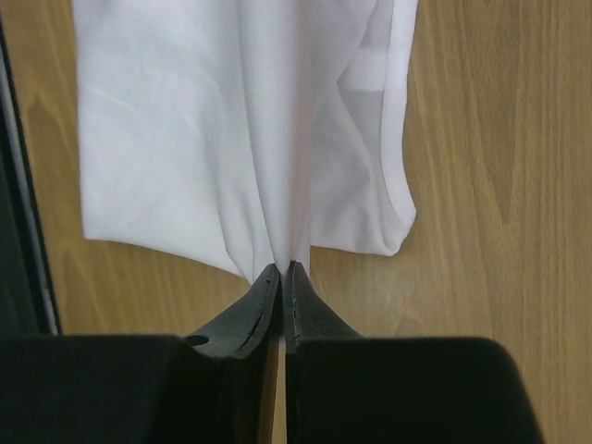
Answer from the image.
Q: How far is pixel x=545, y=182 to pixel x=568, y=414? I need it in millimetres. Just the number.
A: 160
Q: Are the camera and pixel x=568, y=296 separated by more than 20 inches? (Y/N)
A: N
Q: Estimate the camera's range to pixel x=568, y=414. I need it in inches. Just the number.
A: 9.7
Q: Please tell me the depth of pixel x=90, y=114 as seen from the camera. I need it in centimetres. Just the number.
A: 24.7
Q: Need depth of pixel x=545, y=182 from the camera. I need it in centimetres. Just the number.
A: 22.6
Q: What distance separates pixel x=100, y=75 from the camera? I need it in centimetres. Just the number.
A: 23.9
